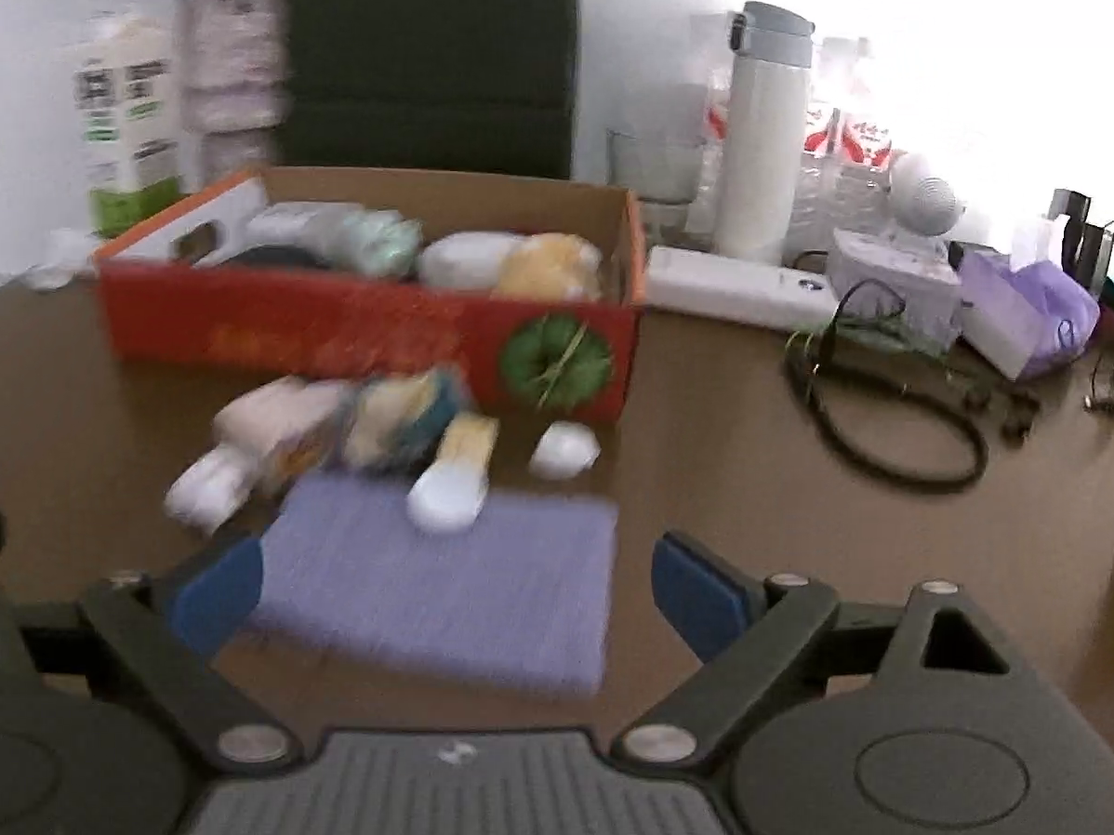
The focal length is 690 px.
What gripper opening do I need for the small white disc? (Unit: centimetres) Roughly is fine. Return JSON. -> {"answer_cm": 3}
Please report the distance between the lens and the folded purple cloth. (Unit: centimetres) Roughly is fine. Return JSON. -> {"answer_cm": 26}
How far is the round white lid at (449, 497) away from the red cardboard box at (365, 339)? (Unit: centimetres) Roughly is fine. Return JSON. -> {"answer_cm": 11}
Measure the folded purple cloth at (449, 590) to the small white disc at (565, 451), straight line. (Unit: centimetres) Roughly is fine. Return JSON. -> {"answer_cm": 10}
